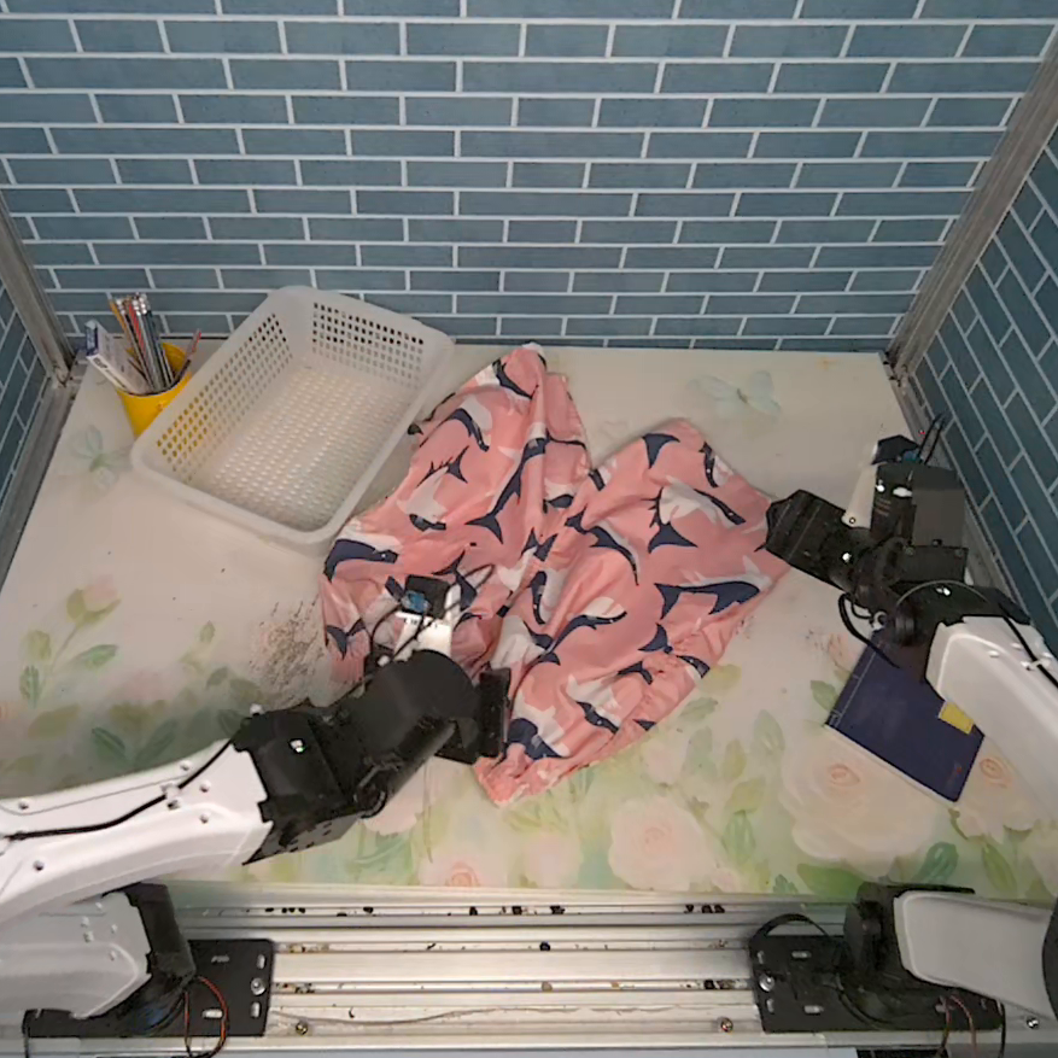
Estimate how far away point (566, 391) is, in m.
1.16
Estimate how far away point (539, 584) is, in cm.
98.4
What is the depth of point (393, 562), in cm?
100.9
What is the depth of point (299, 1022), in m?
0.73
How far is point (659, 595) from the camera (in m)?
0.97
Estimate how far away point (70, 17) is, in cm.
90.6
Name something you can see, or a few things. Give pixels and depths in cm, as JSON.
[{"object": "striped pencil bundle", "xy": [155, 366], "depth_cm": 106.9}, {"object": "yellow metal pencil cup", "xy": [140, 408], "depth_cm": 105.4}]
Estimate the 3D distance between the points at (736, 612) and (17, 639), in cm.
77.9
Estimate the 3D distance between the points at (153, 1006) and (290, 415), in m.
0.68
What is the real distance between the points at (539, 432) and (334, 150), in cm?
40.5
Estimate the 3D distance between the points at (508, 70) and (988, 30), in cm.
49.8
